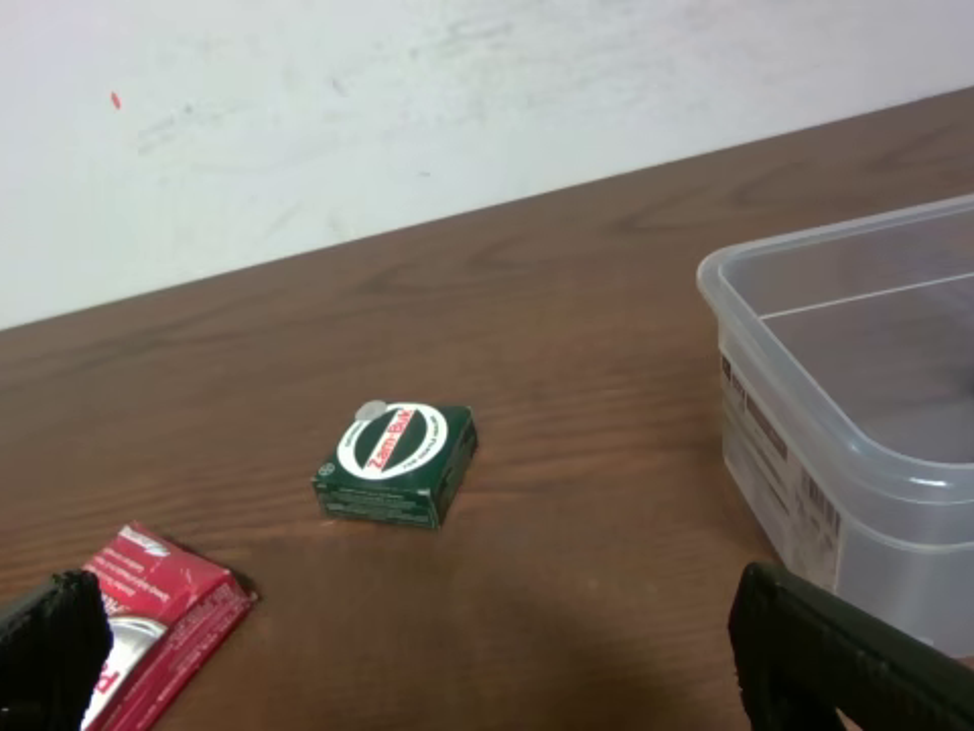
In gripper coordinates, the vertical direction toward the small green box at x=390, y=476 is down.
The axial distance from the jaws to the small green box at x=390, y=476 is 7.3 inches.
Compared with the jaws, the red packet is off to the left.
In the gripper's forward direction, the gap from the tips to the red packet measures 5.1 inches.
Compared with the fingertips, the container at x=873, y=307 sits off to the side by 7.7 inches right.
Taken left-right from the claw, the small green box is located 0.2 inches left.
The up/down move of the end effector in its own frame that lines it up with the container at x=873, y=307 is 1.0 inches down.
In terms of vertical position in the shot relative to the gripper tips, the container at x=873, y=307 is further up.
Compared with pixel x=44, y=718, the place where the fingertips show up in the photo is higher.
